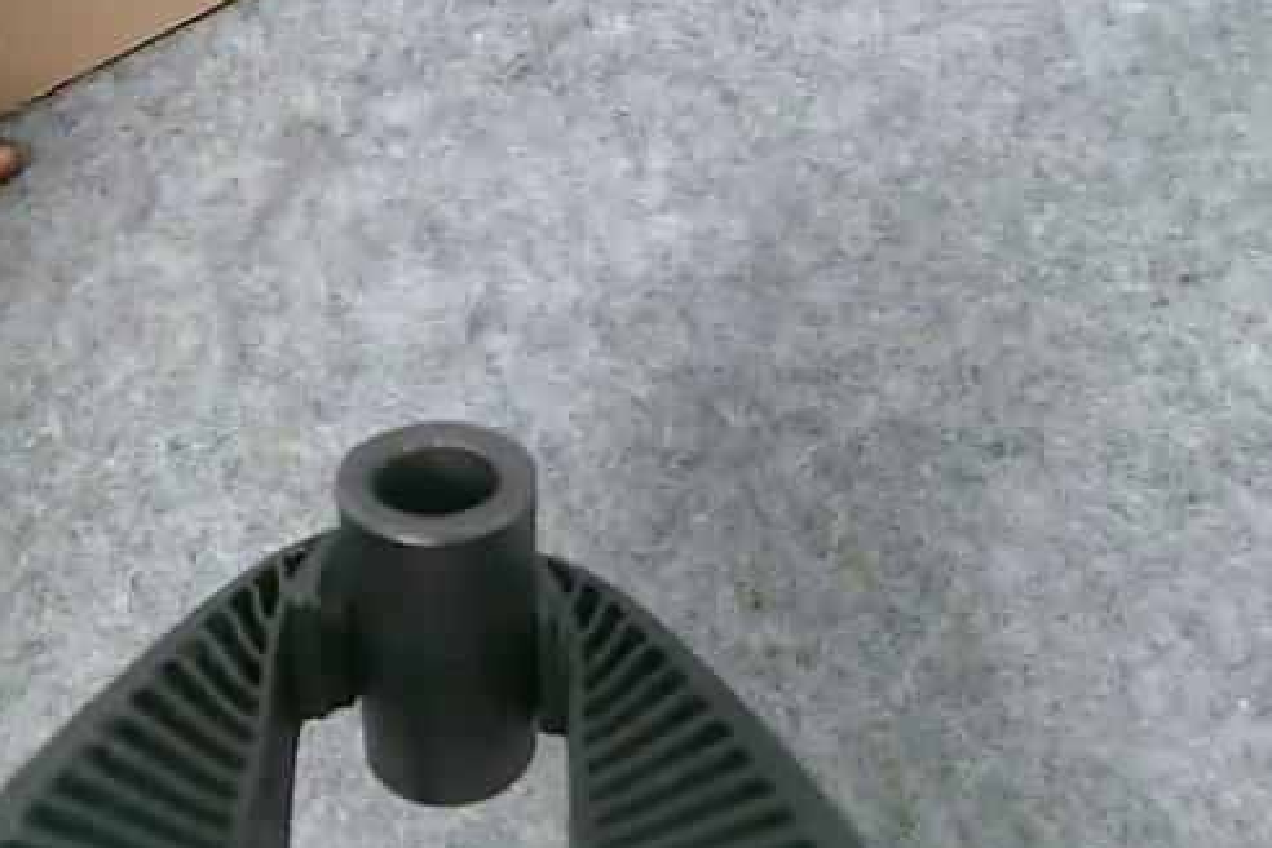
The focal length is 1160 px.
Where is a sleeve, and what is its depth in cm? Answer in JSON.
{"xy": [435, 621], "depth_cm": 11.7}
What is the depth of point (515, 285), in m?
0.26
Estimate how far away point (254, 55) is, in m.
0.29
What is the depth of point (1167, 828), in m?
0.20
